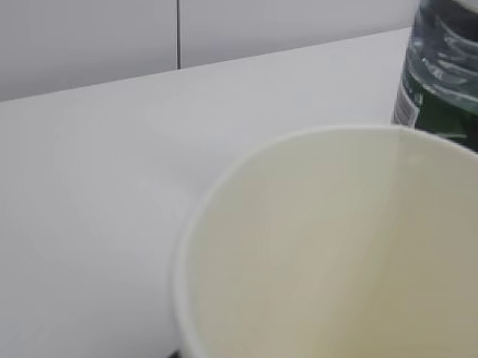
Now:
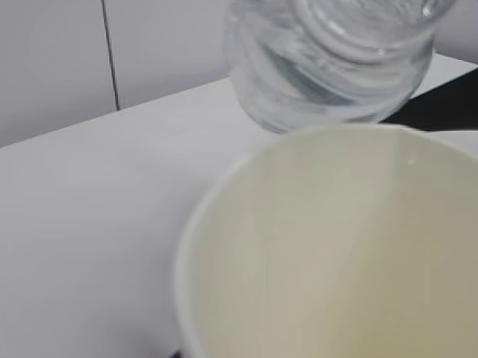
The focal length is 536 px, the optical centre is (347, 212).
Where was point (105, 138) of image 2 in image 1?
[166, 91]
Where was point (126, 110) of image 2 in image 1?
[184, 70]
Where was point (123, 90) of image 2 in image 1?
[185, 49]
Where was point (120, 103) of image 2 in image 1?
[181, 62]
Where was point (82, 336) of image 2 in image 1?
[137, 263]
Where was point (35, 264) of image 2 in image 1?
[95, 195]
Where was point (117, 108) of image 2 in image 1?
[178, 66]
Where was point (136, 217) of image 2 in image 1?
[192, 165]
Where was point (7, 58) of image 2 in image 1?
[81, 3]
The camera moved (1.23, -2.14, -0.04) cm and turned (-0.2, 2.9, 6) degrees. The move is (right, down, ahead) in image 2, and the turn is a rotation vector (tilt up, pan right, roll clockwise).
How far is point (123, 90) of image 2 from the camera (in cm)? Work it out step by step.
Same point in image 1: (185, 49)
Lens distortion: small
Corrected for the turn = (185, 49) rotated by (0.2, -2.9, -6) degrees = (138, 64)
Shift in y = 64 - 90 = -26 px
Pixels from centre = 64 - 212 = -148 px
Depth = (focal length * move down - pixels from centre * move ahead) / shift = (536 * (-2.14) - (-148) * (-0.04)) / (-26) = (-1147.04 - 5.92) / (-26) = -1152.96 / (-26) = 44.3 cm
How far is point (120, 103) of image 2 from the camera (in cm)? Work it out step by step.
Same point in image 1: (181, 62)
Lens distortion: small
Corrected for the turn = (181, 62) rotated by (0.2, -2.9, -6) degrees = (135, 77)
Shift in y = 77 - 103 = -26 px
Pixels from centre = 77 - 212 = -135 px
Depth = (focal length * move down - pixels from centre * move ahead) / shift = (536 * (-2.14) - (-135) * (-0.04)) / (-26) = (-1147.04 - 5.4) / (-26) = -1152.44 / (-26) = 44.3 cm
